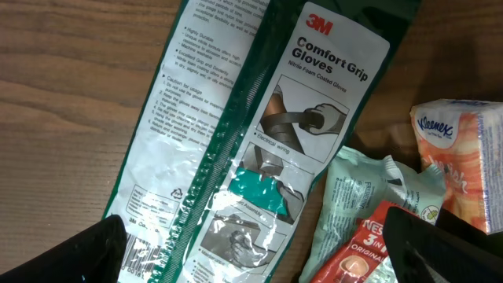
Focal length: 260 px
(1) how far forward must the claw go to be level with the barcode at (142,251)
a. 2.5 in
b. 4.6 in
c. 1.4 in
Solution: a.
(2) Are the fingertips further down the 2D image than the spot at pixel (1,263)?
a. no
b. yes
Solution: a.
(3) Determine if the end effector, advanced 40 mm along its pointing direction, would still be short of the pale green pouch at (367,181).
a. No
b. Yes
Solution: b.
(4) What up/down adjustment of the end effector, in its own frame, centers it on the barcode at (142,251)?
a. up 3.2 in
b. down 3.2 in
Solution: b.
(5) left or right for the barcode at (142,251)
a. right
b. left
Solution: b.
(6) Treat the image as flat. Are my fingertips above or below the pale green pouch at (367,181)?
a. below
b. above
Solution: a.
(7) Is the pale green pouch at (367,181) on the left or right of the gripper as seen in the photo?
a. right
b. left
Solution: a.
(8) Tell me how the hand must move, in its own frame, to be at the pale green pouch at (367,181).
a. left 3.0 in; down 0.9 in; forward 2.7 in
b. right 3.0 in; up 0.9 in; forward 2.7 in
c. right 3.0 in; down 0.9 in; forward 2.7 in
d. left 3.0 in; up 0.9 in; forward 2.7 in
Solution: c.
